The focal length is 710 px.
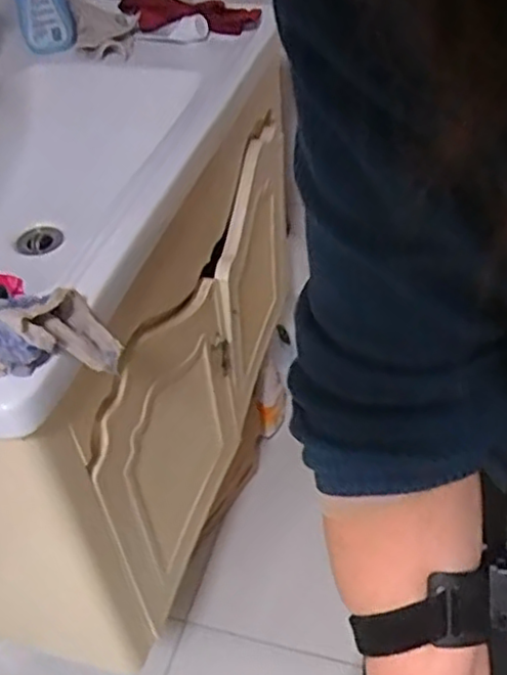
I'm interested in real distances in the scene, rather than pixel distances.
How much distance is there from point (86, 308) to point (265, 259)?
0.62 meters

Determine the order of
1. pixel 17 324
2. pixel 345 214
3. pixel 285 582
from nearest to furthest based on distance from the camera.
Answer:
pixel 345 214, pixel 17 324, pixel 285 582

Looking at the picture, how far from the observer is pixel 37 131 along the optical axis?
1015 mm

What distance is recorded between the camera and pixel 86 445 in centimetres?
64.4

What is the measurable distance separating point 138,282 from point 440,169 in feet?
1.59

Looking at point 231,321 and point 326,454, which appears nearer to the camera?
point 326,454

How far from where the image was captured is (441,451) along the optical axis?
33.1 centimetres

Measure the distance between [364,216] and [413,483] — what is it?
0.461 ft

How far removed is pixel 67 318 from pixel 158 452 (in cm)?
30.1

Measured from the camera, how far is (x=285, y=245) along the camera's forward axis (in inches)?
51.29

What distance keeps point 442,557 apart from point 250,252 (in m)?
0.77

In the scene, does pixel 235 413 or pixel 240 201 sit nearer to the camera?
pixel 240 201

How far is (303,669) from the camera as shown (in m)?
1.24

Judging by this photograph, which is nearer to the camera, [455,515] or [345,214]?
[345,214]

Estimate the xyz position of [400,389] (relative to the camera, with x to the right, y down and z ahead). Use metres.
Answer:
(0.067, 0.024, 0.323)

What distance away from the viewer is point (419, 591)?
0.34 meters

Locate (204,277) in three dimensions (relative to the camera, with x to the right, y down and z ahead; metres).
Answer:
(-0.062, -0.076, 0.898)

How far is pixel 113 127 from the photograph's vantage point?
99.1 centimetres

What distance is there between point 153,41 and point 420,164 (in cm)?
91.7

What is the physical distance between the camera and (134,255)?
25.38 inches

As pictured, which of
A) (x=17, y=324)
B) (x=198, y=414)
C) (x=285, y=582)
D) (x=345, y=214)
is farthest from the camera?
(x=285, y=582)

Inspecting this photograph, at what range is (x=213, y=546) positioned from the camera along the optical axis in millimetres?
1348

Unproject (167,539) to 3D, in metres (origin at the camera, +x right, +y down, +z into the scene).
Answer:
(-0.109, 0.256, 0.889)
